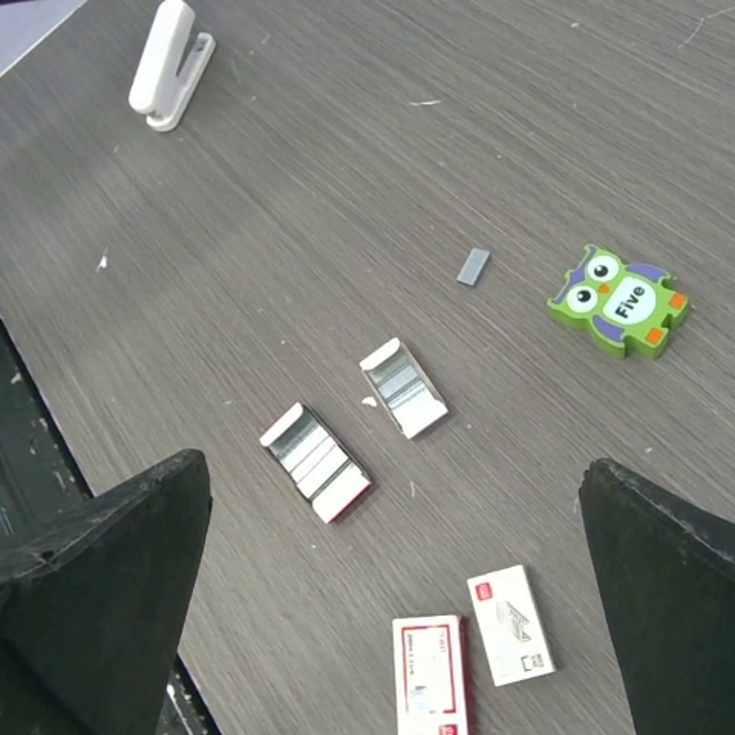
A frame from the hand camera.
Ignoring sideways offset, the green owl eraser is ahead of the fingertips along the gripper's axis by eight inches.
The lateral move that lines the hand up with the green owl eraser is five inches to the right.
